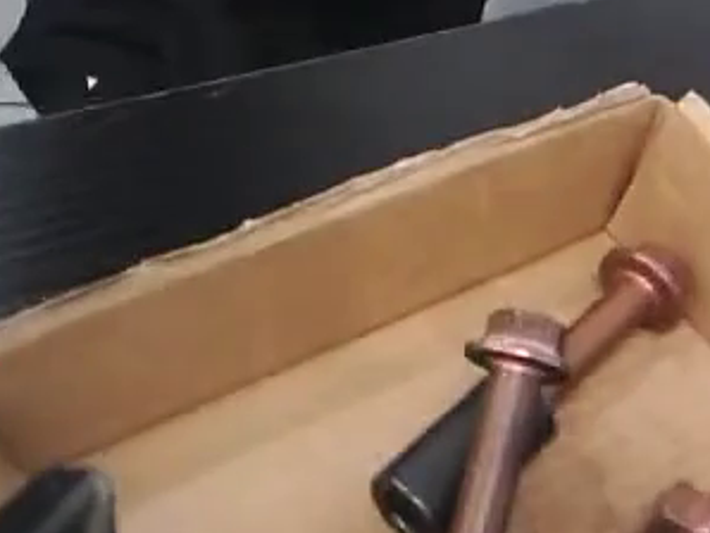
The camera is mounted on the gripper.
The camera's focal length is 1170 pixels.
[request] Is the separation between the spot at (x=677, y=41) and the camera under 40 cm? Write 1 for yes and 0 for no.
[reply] 1
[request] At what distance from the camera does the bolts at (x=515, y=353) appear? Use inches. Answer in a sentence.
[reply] The camera is separated from the bolts at (x=515, y=353) by 9.0 in.
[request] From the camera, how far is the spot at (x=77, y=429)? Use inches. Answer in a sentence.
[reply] The camera sees the spot at (x=77, y=429) at a depth of 8.8 in.
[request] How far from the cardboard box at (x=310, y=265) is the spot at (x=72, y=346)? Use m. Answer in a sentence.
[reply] The real-world distance between the spot at (x=72, y=346) and the cardboard box at (x=310, y=265) is approximately 0.046 m.
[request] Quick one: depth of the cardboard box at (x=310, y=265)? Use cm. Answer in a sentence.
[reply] The range from the camera to the cardboard box at (x=310, y=265) is 22.7 cm.
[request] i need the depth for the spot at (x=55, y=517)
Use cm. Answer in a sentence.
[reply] The spot at (x=55, y=517) lies at roughly 10.5 cm from the camera.
